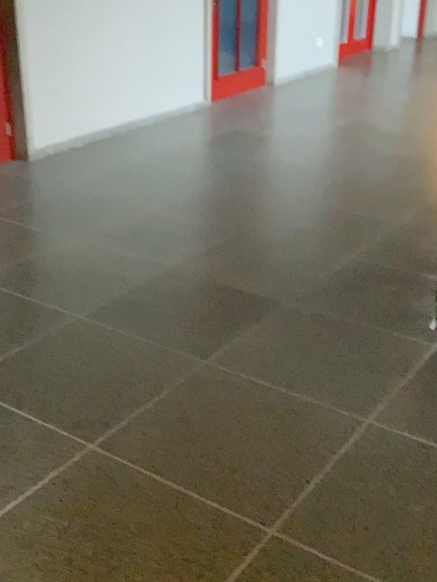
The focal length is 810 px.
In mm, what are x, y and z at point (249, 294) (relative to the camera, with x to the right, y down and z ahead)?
(145, 14, 3788)

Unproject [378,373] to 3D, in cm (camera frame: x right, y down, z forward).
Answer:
(62, 32, 317)

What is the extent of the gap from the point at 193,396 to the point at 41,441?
0.59 m

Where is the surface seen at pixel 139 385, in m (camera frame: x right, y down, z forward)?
(-0.30, 0.35, 3.07)

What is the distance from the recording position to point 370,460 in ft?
8.75

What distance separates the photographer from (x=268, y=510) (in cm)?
244

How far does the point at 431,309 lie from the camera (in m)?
3.65

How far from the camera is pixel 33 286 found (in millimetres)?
3818

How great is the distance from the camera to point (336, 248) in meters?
4.30

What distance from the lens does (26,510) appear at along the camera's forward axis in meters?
2.41

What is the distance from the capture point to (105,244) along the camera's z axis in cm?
430

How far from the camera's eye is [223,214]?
15.6ft

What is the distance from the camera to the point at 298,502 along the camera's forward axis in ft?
8.10

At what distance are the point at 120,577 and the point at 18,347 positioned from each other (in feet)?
4.44
